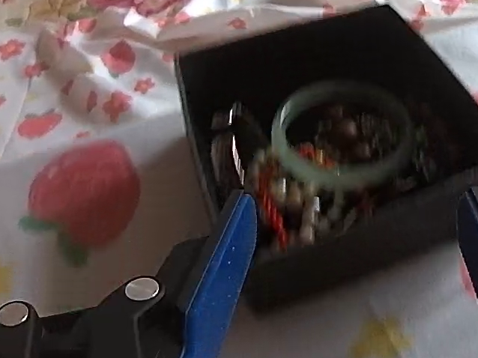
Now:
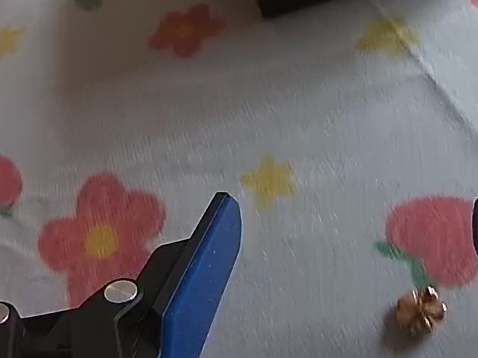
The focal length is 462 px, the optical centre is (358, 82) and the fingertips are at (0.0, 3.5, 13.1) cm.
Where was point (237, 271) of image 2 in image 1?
out of view
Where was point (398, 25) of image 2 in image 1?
[391, 326]
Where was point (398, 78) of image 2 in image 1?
out of view
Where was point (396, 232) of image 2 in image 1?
out of view
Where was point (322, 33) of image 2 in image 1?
[316, 334]
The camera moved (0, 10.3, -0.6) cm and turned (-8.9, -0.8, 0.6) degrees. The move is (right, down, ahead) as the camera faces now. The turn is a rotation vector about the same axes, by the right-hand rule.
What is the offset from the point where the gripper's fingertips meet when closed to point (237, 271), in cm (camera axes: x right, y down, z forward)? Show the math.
In image 1: out of view, so can't triangulate
Depth by eye ~ 13.6 cm
Right of the camera ~ -3.9 cm
Down from the camera ~ 6.1 cm
Offset = (right, down, depth) - fingertips = (-3.9, 6.1, 13.6) - (0.0, 3.5, 13.1) = (-3.9, 2.6, 0.5) cm
Is that point where the fingertips would close? no
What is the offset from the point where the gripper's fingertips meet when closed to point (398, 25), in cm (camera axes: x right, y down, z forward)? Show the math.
In image 1: (391, 326)
Lens distortion: too large to triangulate
Depth by eye ~ 20.4 cm
Right of the camera = (x - centre x) * depth / focal length = (398 - 358) * 20.4 / 462 = 1.8 cm
Down from the camera = (y - centre y) * depth / focal length = (25 - 82) * 20.4 / 462 = -2.5 cm
Offset = (right, down, depth) - fingertips = (1.8, -2.5, 20.4) - (0.0, 3.5, 13.1) = (1.8, -6.0, 7.3) cm
Is that point where the fingertips would close? no
